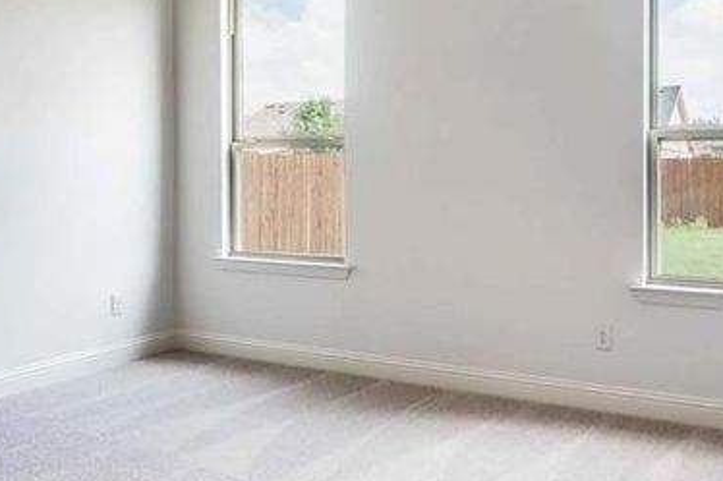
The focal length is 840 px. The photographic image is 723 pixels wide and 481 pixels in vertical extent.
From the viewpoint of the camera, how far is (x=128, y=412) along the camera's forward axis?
3.96 m

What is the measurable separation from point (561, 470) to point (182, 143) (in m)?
3.04

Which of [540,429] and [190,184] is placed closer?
[540,429]

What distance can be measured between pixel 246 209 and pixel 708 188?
2.58 m

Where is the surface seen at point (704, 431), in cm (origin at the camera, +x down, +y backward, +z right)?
(81, -388, 147)

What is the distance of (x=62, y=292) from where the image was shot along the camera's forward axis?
14.7 ft

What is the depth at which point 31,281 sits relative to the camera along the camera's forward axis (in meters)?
4.29

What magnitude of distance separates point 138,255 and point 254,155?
93 centimetres

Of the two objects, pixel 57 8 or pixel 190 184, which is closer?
pixel 57 8

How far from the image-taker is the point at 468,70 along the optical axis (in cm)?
432

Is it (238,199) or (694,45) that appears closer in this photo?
(694,45)

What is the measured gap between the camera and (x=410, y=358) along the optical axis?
182 inches

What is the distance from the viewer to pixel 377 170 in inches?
182

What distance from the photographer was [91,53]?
14.9 ft

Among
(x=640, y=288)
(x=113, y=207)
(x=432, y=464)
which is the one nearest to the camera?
(x=432, y=464)

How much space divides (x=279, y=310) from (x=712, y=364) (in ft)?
7.56

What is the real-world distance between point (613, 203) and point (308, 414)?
1738 mm

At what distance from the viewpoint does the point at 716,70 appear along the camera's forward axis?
12.7 feet

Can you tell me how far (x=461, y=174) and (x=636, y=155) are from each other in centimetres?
86

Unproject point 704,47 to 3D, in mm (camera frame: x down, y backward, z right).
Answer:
(-889, -3899, 1541)

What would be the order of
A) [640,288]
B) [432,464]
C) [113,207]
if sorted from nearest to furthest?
[432,464] → [640,288] → [113,207]

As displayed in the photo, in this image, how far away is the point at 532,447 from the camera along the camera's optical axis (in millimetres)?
3632

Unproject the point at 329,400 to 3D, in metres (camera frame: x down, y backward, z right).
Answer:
(0.78, -4.23, -0.17)
